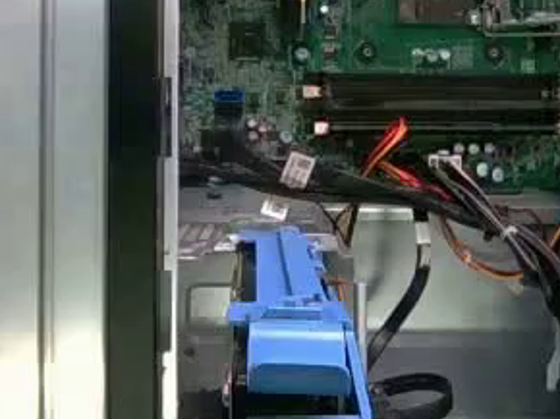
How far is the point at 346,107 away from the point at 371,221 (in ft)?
0.246

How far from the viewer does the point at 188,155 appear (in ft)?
1.432

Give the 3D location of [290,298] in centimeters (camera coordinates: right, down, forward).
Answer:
(0.2, 1.8, 16.3)

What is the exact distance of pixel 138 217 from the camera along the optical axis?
29.5 cm

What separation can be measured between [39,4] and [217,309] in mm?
216

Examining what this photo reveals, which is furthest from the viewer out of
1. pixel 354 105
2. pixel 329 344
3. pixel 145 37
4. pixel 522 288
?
pixel 522 288

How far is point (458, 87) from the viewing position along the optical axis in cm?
44.7

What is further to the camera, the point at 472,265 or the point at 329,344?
the point at 472,265

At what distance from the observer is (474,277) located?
0.481m

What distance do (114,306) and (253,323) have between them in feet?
0.525

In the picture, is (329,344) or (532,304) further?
(532,304)

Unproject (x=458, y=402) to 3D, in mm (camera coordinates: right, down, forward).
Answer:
(108, 116, 488)

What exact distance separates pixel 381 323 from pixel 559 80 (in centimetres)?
17.8

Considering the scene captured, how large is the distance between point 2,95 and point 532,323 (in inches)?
13.89

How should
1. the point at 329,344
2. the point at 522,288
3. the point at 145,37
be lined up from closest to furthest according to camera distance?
the point at 329,344
the point at 145,37
the point at 522,288

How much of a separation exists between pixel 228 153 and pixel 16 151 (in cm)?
14.6

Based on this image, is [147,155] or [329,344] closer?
[329,344]

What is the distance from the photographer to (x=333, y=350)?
0.458 feet

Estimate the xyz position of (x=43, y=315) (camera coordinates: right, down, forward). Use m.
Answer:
(-0.145, 0.064, 0.471)

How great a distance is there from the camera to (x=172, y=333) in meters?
0.309

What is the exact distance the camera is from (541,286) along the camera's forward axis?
395 mm

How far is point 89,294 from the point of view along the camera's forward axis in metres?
0.469

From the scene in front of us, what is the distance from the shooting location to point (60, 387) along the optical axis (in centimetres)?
47.4
